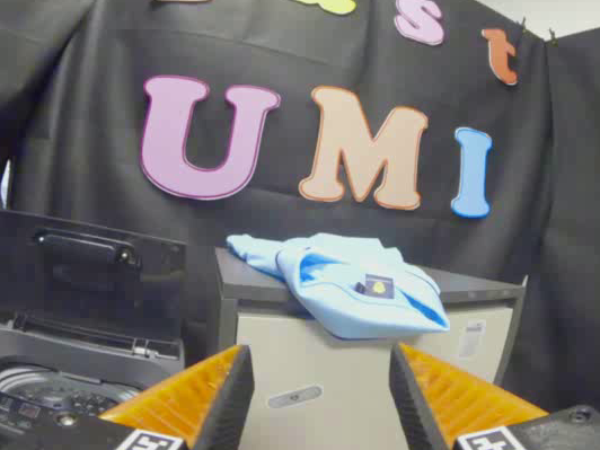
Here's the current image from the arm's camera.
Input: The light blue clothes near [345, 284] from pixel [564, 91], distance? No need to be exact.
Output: 129 centimetres
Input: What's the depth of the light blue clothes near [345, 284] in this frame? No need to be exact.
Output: 34 centimetres
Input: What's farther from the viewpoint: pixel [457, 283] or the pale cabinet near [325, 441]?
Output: pixel [457, 283]
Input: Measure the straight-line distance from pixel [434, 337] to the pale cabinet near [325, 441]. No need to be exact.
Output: 19 centimetres
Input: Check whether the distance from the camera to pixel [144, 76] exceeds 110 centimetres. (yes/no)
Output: no
